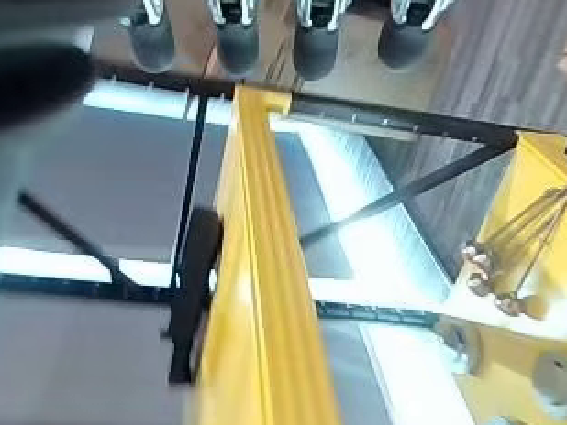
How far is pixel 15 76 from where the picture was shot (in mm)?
65

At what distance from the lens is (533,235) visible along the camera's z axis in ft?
2.961

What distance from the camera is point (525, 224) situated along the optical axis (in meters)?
0.922

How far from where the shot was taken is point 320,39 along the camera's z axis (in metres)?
0.210

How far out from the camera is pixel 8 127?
0.064 meters

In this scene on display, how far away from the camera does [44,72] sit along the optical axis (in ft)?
0.219

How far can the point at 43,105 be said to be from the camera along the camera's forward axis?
6.7 centimetres

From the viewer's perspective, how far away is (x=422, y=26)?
0.187 m
